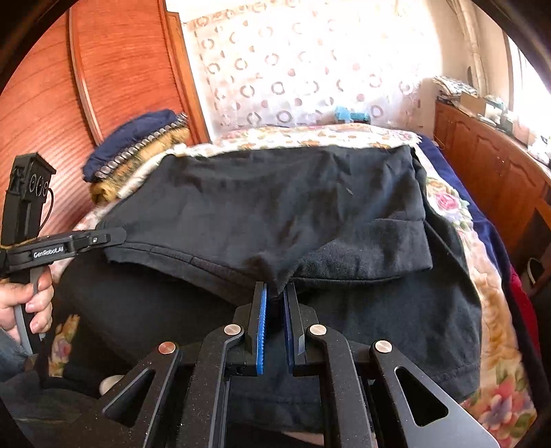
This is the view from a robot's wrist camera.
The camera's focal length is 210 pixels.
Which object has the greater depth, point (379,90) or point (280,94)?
Point (280,94).
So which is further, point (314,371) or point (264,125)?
Point (264,125).
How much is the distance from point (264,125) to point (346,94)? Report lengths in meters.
0.91 meters.
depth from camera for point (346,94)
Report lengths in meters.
1.61 meters.
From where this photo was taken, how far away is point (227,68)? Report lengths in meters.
1.64 meters.
